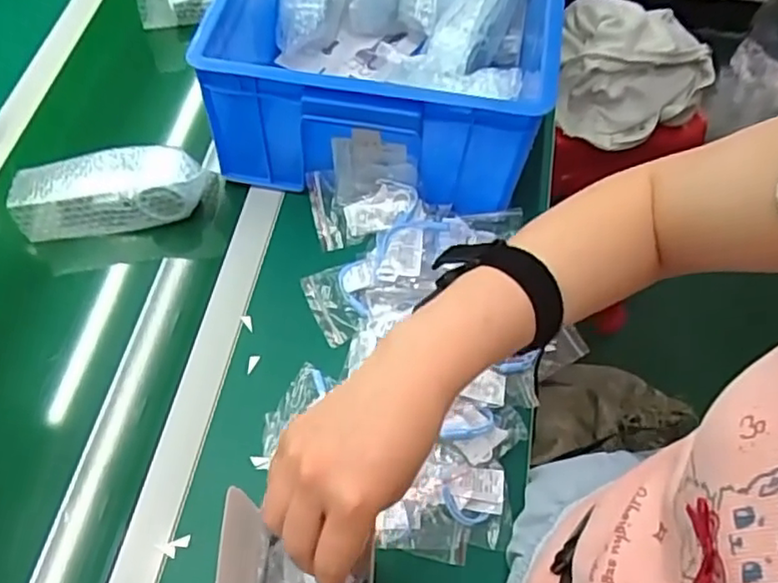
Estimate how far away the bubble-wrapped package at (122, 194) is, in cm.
70.7
